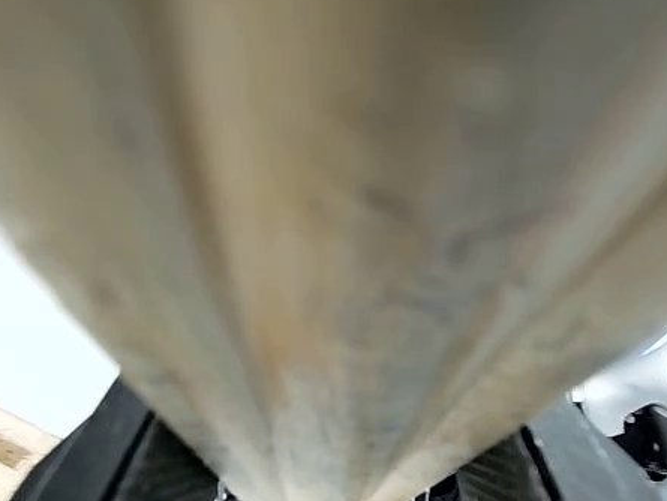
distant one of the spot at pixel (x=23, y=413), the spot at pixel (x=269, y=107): The spot at pixel (x=23, y=413).
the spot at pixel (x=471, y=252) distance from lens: 42 millimetres.
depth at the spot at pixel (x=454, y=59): 34 millimetres.
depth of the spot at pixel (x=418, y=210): 40 millimetres.
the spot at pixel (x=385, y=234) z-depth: 41 millimetres.
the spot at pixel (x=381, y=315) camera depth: 46 millimetres.
